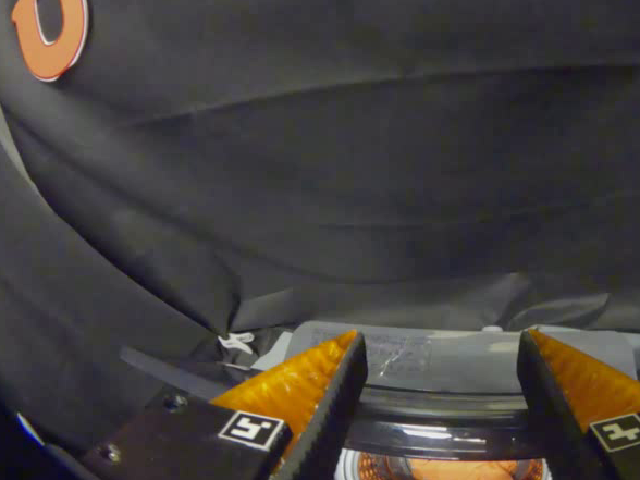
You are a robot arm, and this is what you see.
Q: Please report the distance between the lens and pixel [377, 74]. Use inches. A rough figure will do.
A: Roughly 13 in.
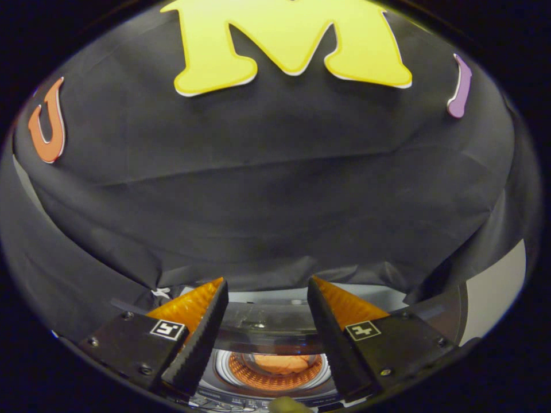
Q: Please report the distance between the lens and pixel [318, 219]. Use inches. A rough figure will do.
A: Roughly 18 in.
